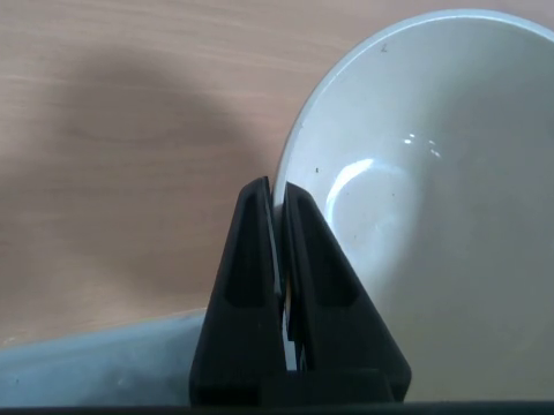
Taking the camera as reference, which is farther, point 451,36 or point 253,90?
point 253,90

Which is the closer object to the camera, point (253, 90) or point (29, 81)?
point (29, 81)

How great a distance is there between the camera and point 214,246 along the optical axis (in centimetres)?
21.3

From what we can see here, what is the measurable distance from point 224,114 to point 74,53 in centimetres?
10.1

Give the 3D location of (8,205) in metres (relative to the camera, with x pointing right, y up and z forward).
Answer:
(-0.128, 0.001, 0.169)

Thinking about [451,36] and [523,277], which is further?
[523,277]

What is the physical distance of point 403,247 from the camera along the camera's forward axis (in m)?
0.18

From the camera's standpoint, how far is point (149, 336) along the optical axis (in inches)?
7.01

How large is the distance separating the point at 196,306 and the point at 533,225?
0.525 feet

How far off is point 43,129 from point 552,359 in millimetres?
256

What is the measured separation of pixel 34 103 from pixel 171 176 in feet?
0.28

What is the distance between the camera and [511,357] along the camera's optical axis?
0.15m

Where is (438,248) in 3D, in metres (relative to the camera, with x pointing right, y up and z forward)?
(0.074, -0.019, 0.180)

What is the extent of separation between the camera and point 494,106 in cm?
16.1

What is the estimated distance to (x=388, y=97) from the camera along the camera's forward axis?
15.4 centimetres

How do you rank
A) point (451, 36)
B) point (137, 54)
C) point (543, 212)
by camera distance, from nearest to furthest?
point (451, 36) < point (543, 212) < point (137, 54)

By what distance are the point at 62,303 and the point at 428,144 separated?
0.18m

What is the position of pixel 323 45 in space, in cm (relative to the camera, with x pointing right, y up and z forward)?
(4.3, 15.3, 35.9)

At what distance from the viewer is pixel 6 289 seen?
154 mm

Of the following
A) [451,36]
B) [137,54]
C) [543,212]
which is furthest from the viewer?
[137,54]

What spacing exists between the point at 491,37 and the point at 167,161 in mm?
167

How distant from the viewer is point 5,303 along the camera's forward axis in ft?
0.50

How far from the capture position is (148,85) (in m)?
0.24
